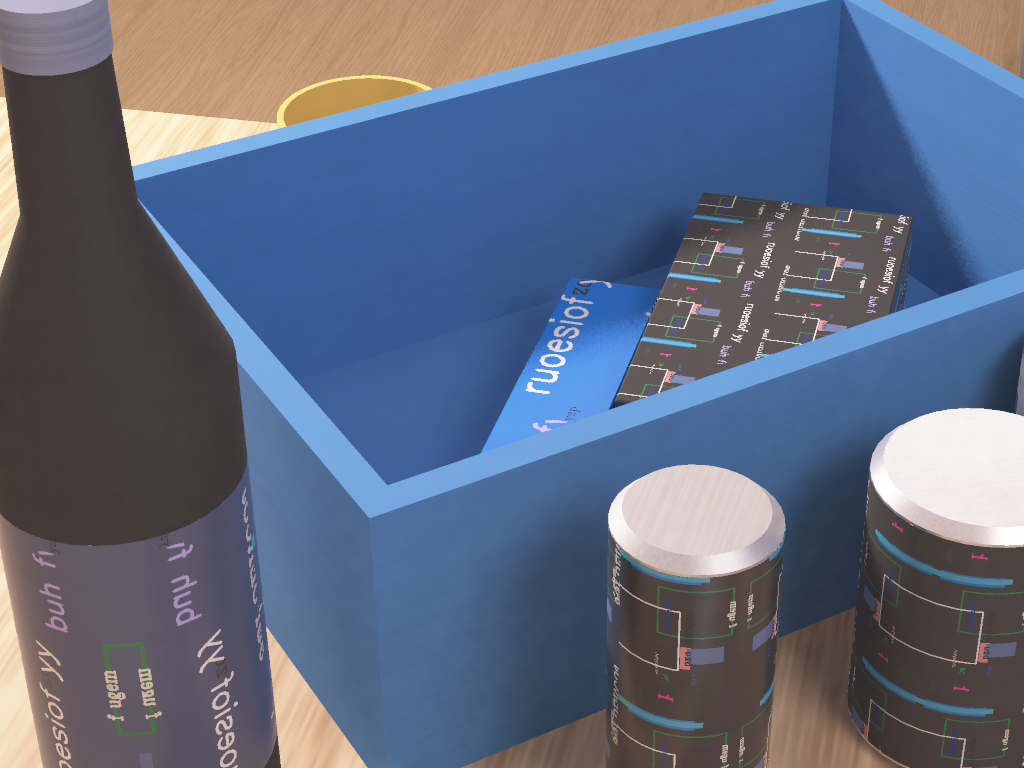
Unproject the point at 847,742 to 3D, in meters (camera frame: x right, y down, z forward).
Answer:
(0.118, 0.126, 0.724)

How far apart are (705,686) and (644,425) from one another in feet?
0.322

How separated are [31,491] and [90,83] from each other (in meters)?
0.119

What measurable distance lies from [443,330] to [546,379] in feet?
0.370

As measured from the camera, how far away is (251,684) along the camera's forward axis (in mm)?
640

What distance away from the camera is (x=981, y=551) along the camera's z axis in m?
0.647

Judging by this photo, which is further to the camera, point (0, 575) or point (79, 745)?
point (0, 575)

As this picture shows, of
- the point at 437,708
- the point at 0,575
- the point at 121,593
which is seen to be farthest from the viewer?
the point at 0,575

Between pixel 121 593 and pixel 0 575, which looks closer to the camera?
pixel 121 593

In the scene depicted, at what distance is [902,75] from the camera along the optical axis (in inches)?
37.13

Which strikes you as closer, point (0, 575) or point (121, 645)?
point (121, 645)

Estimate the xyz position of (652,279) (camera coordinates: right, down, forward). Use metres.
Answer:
(0.067, -0.050, 0.983)

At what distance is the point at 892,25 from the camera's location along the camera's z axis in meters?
0.939

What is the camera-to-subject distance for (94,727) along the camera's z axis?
2.040 ft

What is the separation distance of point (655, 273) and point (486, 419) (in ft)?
0.474

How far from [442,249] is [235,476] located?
33.5 cm

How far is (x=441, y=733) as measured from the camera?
2.308 feet

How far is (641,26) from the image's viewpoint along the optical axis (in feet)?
10.452

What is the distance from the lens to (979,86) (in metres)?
0.897

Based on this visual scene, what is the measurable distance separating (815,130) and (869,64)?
49 millimetres

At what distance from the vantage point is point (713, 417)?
695 millimetres

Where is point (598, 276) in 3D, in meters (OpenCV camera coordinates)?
(0.041, -0.051, 0.976)

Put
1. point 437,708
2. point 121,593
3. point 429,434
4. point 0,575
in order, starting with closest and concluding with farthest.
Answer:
point 121,593 < point 437,708 < point 0,575 < point 429,434
